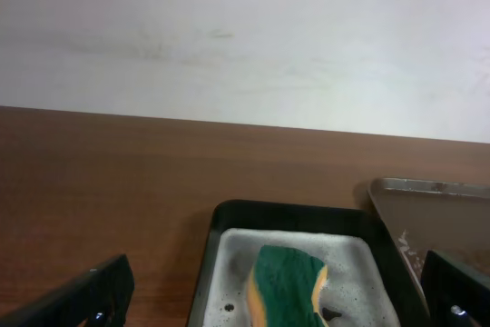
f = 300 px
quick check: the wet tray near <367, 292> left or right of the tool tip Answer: right
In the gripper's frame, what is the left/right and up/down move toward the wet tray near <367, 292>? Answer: right: 8.8 cm and down: 17.0 cm
